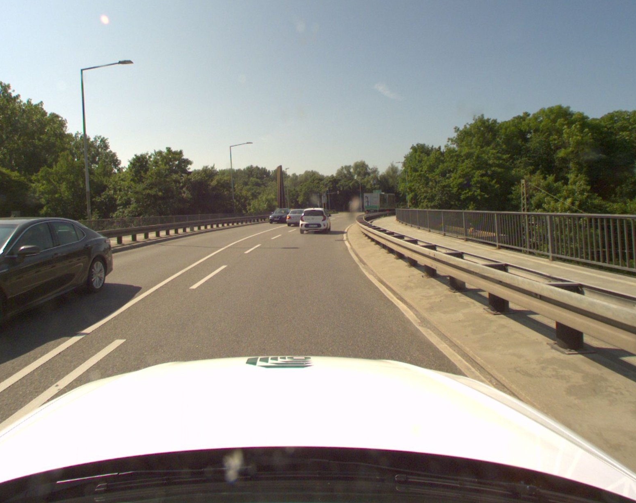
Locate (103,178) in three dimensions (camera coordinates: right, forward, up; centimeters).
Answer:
(-3319, 5698, 1088)

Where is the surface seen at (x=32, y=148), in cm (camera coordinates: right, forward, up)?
(-4767, 5964, 1668)

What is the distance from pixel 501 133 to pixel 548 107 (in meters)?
7.65

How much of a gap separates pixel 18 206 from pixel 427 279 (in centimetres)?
5257

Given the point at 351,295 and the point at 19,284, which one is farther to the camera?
the point at 351,295

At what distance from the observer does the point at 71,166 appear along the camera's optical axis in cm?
4721

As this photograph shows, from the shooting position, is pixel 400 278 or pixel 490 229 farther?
pixel 490 229

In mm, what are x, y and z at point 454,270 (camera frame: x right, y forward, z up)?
(1902, 5954, -245)

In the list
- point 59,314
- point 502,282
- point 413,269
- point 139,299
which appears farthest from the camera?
point 413,269

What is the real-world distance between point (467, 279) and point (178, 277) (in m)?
6.25

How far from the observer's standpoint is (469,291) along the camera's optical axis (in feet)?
21.8

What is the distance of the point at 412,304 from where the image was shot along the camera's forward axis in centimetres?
639

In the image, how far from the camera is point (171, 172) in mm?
43365

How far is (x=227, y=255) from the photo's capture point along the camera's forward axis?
42.8 feet

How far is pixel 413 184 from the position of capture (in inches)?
2342

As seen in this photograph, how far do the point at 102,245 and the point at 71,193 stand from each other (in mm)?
47161

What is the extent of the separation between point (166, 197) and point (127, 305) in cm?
3616

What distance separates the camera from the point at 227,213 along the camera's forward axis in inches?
1787

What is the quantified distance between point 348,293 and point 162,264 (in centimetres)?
634

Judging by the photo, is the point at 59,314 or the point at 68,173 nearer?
the point at 59,314

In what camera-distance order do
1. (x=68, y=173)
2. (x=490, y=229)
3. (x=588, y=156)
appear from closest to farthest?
(x=490, y=229) < (x=68, y=173) < (x=588, y=156)

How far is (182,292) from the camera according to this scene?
292 inches

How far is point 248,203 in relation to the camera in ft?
185
